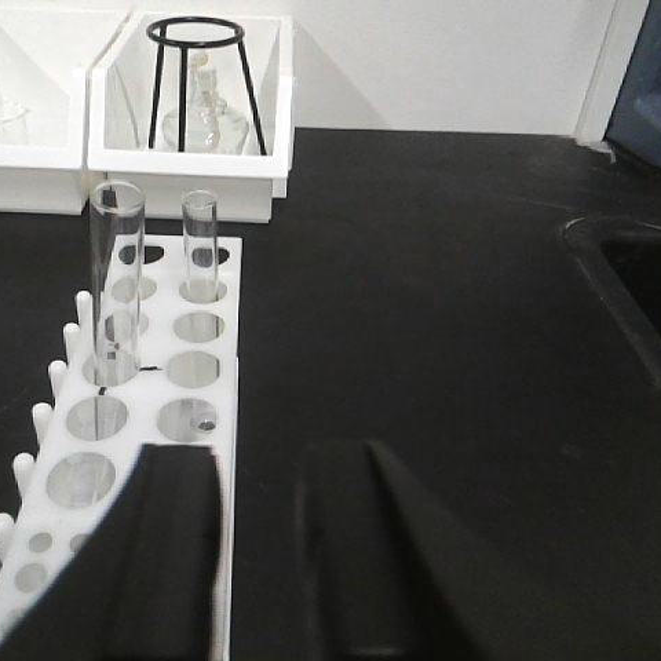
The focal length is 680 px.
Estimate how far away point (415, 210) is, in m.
0.598
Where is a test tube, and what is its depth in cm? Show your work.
Position in the image: (114, 200)
Opposite edges: (91, 282), (139, 282)
Span in pixels = 139 - 91 = 48 px
Real span ≈ 1.7 cm
Depth = focal length · real span / span in pixels = 680 · 1.7 / 48 = 24.1 cm
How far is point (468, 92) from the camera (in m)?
0.718
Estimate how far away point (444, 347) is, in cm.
45.0
